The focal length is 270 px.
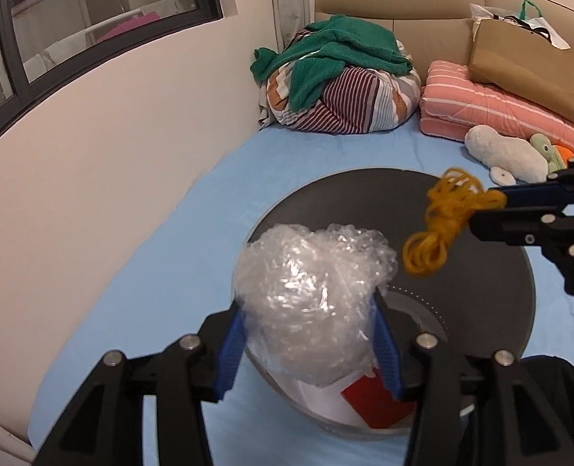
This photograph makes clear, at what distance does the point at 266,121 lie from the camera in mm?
1040

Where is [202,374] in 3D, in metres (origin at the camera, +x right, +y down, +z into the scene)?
(-0.025, 0.041, 0.068)

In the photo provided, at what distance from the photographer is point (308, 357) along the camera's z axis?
3.42 inches

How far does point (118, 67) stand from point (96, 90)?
9.0 centimetres

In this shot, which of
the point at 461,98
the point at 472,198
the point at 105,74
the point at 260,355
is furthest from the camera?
the point at 461,98

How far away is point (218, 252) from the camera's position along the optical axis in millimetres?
622

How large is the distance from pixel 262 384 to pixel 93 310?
0.515 meters

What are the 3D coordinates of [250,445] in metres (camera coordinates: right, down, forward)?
(-0.064, 0.327, 0.321)

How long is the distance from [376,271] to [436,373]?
5.5 cm

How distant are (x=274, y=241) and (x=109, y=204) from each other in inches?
27.91

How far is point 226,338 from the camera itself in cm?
8.3

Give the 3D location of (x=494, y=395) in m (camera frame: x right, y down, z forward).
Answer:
(0.053, 0.044, 0.046)

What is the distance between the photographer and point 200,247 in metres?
0.646

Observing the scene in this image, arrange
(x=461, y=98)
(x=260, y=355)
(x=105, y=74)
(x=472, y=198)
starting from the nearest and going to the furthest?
(x=260, y=355)
(x=472, y=198)
(x=105, y=74)
(x=461, y=98)

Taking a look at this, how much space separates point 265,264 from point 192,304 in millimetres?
499

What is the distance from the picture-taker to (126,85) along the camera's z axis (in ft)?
1.846

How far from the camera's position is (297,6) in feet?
2.779

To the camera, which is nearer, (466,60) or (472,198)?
(472,198)

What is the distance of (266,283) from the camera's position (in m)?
0.091

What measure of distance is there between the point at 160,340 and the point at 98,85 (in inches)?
24.89

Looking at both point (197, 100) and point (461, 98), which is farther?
point (197, 100)

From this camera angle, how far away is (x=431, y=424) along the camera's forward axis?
4.3 centimetres

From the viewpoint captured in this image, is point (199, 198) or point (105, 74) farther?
point (199, 198)
